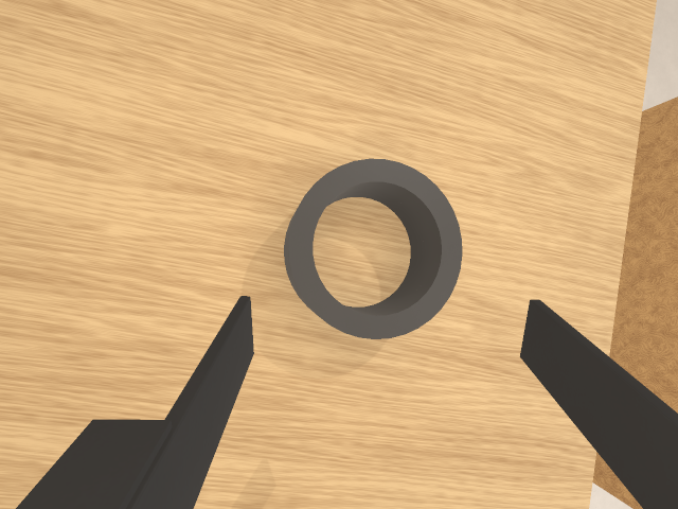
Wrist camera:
What's the approach-axis offset to the roll of tape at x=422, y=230 from the fingertips (inches)? Just the number. Answer: 5.0
how far to strafe and how far to raise or lower to aim at the roll of tape
I need it in inches. Answer: right 1.5, up 0.0
Up-down offset from the TCP line to the point at x=94, y=369, per the wrist camera (inches)? Answer: down 2.9
Would moving the gripper 2.8 inches in its pointing direction leave it still before the point at x=551, y=469? Reply YES or NO. Answer: YES
